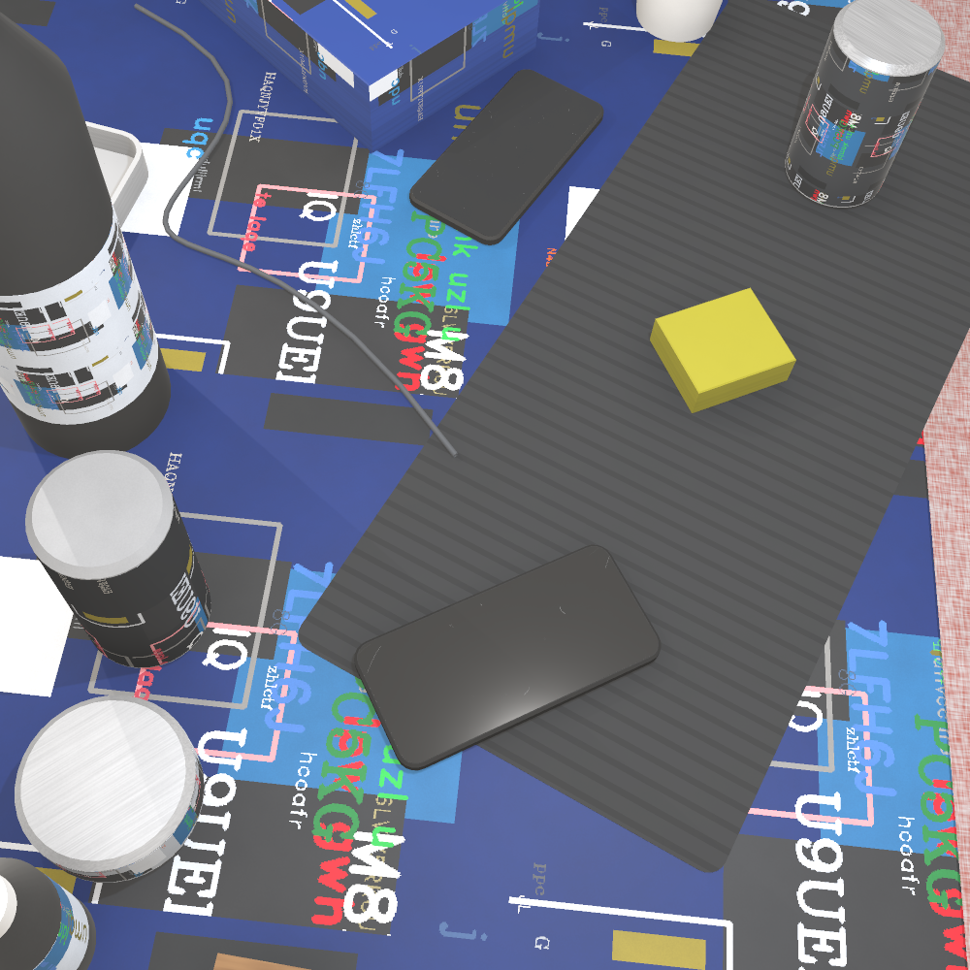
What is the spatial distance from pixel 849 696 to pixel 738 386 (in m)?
0.19

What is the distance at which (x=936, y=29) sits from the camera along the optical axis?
0.73 meters

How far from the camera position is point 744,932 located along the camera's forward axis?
0.60 m

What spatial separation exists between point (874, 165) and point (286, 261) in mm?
376

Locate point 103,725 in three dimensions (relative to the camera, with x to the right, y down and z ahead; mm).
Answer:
(-185, 116, 605)

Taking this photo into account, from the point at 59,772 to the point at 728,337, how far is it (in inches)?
17.35

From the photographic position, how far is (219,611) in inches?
26.48

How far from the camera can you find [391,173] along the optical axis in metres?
0.82

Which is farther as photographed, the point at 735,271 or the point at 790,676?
the point at 735,271

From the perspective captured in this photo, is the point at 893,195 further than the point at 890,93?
Yes

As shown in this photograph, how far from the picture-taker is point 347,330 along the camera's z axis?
75.9cm

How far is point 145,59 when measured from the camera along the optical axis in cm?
86.5

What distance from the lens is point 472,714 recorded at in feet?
2.11

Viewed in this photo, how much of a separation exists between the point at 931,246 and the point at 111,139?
0.54 m

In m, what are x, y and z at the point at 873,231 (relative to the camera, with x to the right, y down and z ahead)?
(0.255, -0.166, 0.817)

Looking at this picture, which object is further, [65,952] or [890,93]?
[890,93]

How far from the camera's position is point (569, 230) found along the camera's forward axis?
0.81 meters
